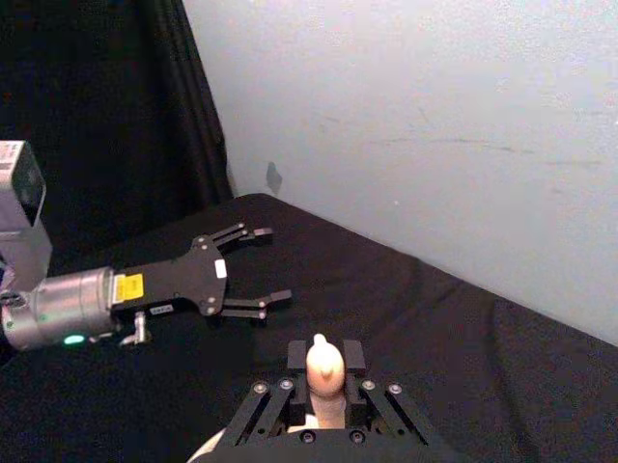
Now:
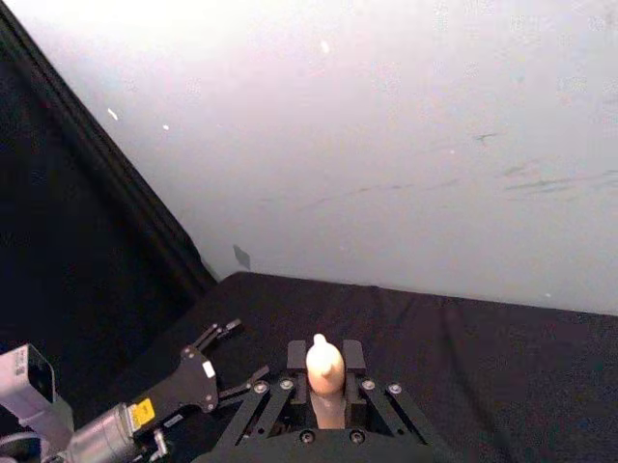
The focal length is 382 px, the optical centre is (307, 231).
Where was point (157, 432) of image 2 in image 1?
[139, 315]
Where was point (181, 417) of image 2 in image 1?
[171, 308]
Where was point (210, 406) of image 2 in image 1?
[211, 310]
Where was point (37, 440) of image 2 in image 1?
[1, 270]
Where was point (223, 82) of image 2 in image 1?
out of view
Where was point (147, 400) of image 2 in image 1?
[139, 276]
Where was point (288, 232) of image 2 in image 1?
[340, 166]
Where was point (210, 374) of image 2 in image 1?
[220, 275]
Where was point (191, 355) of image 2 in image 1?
[204, 247]
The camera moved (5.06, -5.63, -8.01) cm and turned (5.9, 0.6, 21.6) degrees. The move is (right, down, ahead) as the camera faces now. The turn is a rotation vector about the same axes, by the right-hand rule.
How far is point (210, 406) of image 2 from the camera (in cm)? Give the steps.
In image 1: (211, 310)
Lens distortion: small
With the camera's turn undone = (211, 310) rotated by (-5.9, -0.6, -21.6) degrees = (248, 383)
Parallax in x = 248 - 210 = 38 px
Pixels from centre = 248 - 307 = -59 px
Depth = (focal length * move right - pixels from centre * move ahead) / parallax = (382 * 5.06 - (-59) * (-8.01)) / 38 = (1932.92 - 472.59) / 38 = 1460.33 / 38 = 38.4 cm
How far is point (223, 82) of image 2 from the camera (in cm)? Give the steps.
In image 1: out of view, so can't triangulate
Estimated depth: about 54.5 cm
